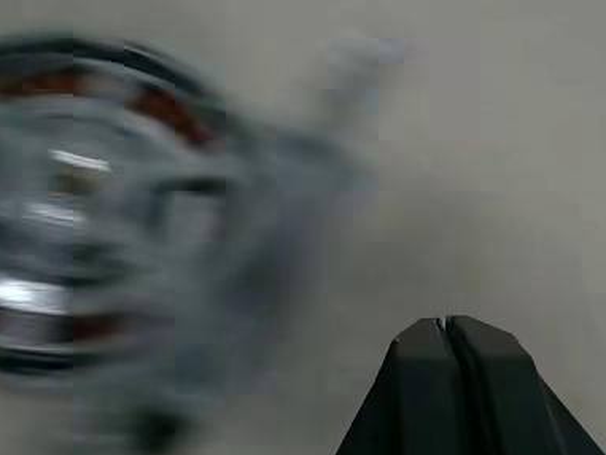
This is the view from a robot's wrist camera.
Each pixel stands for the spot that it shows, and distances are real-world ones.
Q: The spot at pixel (452, 412) to the spot at pixel (398, 430), how far?
A: 0.3 in
Q: how far apart the spot at pixel (579, 454) and the spot at pixel (417, 443)
A: 0.7 in
Q: Need depth of the spot at pixel (579, 454) from the camera.
A: 2.5 in
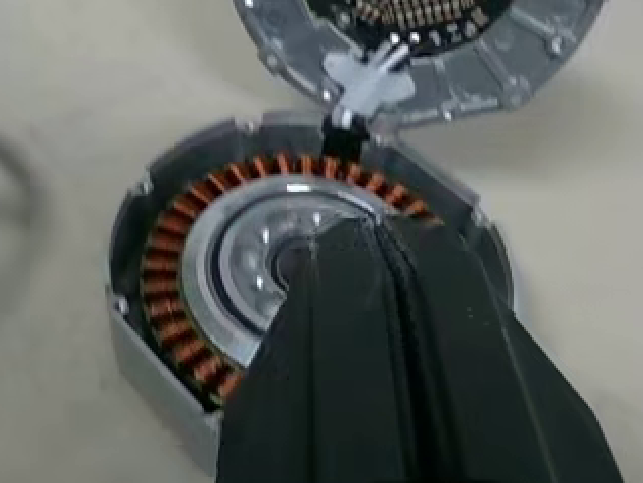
Q: The spot at pixel (185, 306) to the spot at pixel (476, 25), how far?
A: 3.8 in
Q: how far apart the spot at pixel (187, 429) and the spot at pixel (31, 251)
A: 2.6 in
Q: Need depth of the spot at pixel (476, 25) from the camera.
A: 7.6 in
